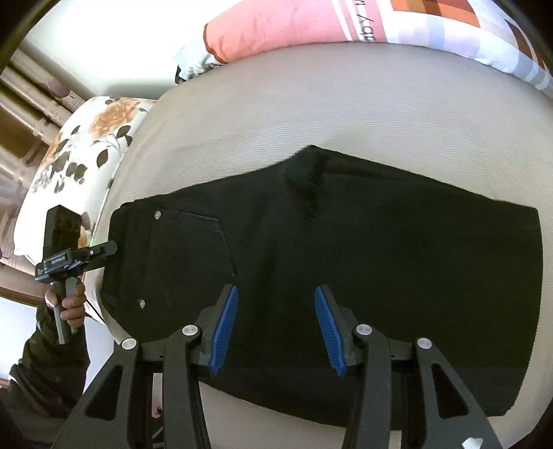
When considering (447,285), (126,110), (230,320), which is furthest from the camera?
(126,110)

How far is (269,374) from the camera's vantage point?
155mm

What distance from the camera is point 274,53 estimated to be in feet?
1.05

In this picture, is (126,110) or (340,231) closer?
(340,231)

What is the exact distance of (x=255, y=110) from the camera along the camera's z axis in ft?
0.89

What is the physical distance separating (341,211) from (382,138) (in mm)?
102

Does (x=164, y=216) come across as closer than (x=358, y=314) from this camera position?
No

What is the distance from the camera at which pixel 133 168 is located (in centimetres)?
37.6

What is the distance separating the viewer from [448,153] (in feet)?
0.51

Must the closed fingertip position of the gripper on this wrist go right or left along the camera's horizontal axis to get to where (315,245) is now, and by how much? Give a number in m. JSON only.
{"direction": "right", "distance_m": 0.032}

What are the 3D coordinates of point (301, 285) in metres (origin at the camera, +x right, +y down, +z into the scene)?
(0.021, 0.040, 0.165)

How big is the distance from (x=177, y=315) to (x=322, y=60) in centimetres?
42.1

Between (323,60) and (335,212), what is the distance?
290 mm

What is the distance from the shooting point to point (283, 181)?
0.641 ft

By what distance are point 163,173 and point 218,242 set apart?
0.667 feet

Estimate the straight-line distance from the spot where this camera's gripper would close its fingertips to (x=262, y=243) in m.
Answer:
0.07

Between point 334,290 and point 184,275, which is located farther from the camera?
point 184,275

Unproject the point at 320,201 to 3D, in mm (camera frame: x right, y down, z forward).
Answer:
(38, -28, 175)

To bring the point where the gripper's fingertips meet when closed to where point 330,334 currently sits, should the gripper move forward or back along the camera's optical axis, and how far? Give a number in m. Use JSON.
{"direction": "back", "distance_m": 0.045}

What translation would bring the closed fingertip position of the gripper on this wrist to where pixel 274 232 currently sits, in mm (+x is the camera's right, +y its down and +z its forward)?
(-1, -38, 59)

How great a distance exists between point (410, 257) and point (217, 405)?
233mm

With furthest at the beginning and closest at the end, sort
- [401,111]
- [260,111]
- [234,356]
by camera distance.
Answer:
[260,111] → [401,111] → [234,356]

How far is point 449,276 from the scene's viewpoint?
0.13 m

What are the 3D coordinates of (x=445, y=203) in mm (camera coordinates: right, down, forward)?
(146, -27, 139)

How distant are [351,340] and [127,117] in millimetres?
695

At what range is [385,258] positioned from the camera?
0.498 ft

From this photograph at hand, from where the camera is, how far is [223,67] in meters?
0.38
